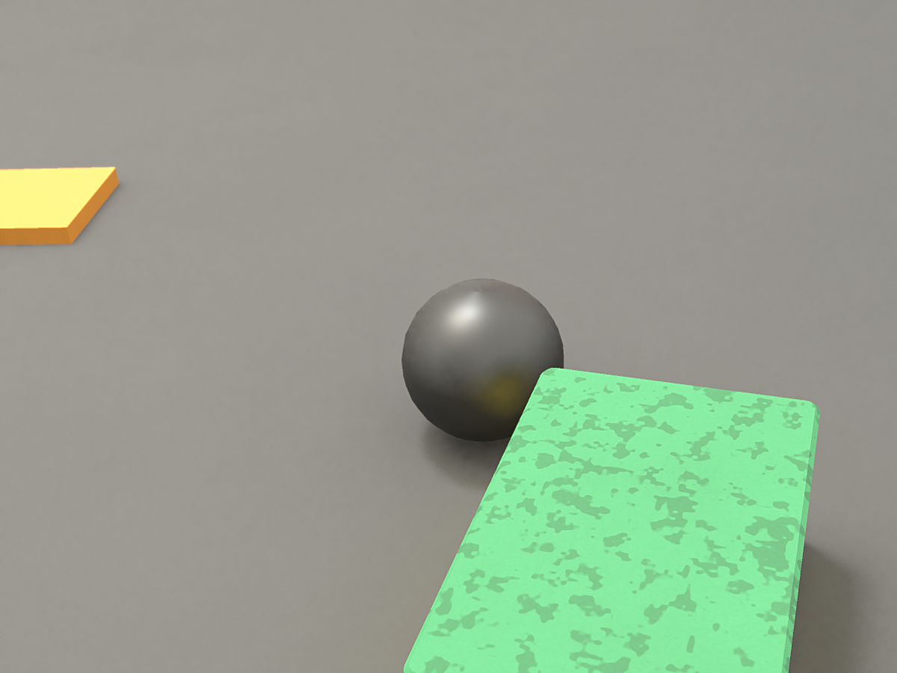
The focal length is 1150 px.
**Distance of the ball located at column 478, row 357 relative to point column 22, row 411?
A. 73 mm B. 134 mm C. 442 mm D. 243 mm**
B

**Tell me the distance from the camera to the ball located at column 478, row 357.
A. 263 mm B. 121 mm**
A

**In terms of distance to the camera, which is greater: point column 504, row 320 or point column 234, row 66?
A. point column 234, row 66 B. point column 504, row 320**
A

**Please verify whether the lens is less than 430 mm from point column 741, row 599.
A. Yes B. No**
A

